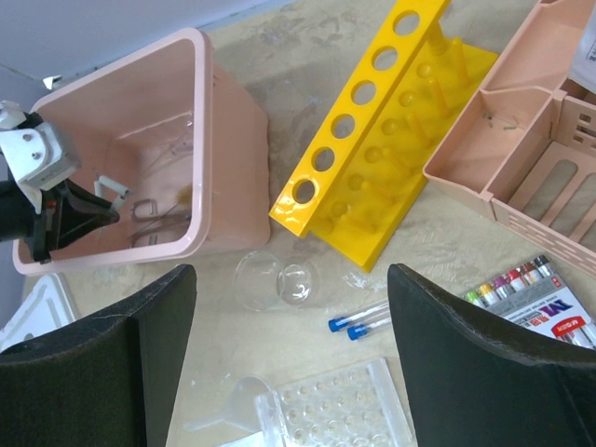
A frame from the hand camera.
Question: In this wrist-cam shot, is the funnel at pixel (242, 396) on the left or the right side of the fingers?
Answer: Left.

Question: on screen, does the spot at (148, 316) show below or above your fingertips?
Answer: Below.

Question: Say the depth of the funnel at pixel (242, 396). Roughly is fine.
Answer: 451 mm.

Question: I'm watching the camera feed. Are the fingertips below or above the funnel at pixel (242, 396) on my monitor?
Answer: Above.

